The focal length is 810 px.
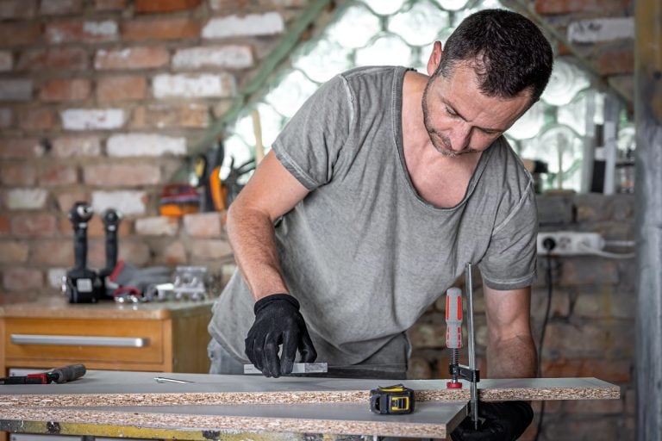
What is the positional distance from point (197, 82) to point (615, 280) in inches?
58.4

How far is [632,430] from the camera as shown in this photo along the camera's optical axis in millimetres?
2471

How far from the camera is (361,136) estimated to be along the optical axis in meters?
1.49

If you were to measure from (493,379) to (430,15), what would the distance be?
1580 millimetres

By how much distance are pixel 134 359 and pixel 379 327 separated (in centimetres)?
93

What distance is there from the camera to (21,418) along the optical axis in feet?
3.95

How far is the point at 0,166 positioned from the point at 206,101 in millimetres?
804

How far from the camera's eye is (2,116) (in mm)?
2887

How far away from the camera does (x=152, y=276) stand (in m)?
2.52

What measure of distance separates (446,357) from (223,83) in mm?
1151

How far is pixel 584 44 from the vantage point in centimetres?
253

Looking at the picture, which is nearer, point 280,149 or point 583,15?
point 280,149

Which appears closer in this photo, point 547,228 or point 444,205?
point 444,205

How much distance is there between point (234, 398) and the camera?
122cm

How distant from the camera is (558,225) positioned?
97.4 inches

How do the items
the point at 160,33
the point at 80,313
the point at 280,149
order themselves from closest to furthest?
the point at 280,149
the point at 80,313
the point at 160,33

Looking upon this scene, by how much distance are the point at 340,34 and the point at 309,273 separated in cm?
139

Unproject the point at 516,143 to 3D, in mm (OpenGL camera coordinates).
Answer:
(599, 249, -2627)

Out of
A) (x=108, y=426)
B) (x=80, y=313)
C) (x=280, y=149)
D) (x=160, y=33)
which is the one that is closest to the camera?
(x=108, y=426)

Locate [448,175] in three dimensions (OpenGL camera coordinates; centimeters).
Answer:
(22, 9, -155)

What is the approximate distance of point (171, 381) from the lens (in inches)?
53.3

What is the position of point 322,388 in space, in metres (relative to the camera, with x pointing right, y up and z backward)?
(-0.01, -0.26, -1.25)

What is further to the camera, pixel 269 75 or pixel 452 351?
pixel 269 75
